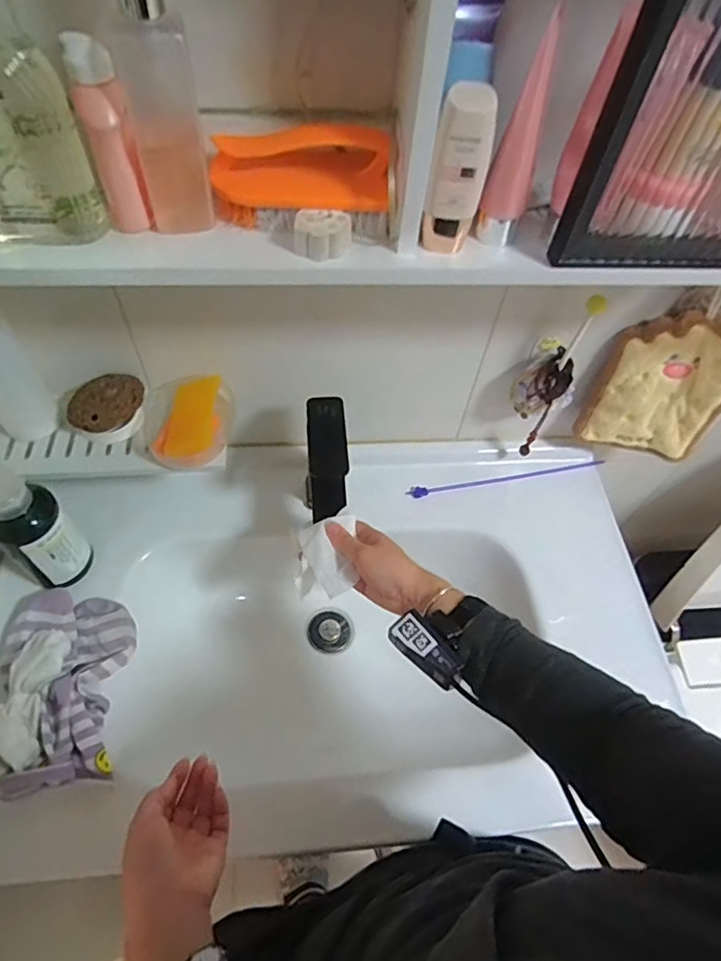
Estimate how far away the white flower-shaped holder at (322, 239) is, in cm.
41.9
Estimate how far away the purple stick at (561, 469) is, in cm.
79.0
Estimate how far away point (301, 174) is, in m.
0.393
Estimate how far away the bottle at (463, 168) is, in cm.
39.6
